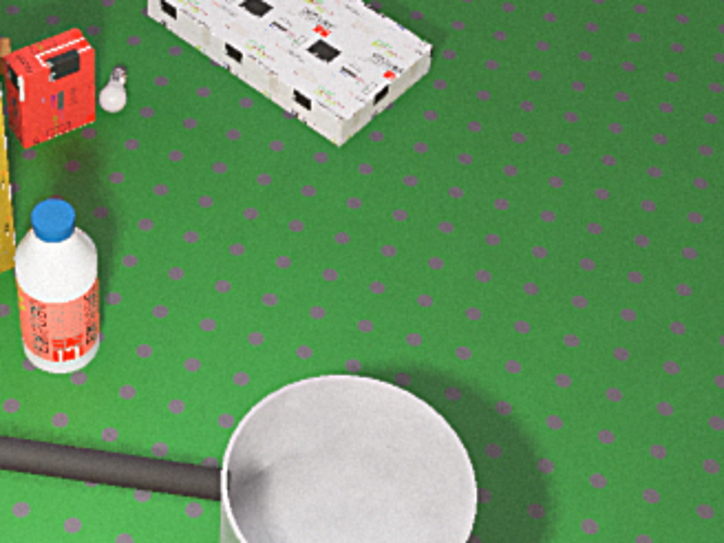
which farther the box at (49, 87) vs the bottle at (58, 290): the box
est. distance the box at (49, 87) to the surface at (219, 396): 30 cm
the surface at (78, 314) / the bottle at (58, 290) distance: 4 cm
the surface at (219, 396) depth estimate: 123 cm
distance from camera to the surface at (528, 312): 131 cm
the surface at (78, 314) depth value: 117 cm
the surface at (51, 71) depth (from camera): 130 cm
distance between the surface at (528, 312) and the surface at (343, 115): 23 cm
